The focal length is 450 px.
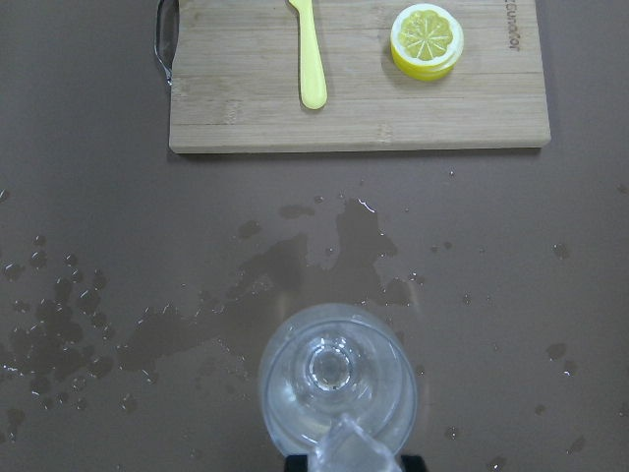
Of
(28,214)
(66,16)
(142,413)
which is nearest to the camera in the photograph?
(142,413)

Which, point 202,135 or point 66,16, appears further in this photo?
point 66,16

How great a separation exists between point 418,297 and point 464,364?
6.5cm

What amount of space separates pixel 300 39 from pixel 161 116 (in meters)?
0.14

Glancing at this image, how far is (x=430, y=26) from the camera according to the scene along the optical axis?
386 millimetres

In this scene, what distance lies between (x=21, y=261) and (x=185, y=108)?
0.19 m

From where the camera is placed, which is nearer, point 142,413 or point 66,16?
point 142,413

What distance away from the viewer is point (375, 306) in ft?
1.25

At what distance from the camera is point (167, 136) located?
408mm

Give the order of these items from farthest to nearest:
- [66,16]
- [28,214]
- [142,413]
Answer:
[66,16], [28,214], [142,413]

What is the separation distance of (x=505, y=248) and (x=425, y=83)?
0.524 feet

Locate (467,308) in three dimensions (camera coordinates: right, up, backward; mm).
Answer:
(127, -62, -382)

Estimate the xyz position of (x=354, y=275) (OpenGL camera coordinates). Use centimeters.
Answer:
(3.3, -3.5, -38.7)

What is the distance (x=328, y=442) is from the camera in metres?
0.17

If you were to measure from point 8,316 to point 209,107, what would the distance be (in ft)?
0.80

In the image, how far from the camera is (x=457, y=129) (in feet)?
1.29

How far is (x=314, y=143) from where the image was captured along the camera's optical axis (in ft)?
1.28

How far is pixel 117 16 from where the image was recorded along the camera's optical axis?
0.43 m

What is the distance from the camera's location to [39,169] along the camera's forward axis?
40.2 centimetres

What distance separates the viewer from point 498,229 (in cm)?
39.4

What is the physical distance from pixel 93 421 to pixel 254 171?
24.4 cm

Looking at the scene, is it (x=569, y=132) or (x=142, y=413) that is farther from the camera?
(x=569, y=132)

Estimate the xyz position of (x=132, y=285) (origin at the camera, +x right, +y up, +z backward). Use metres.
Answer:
(-0.155, -0.043, -0.385)
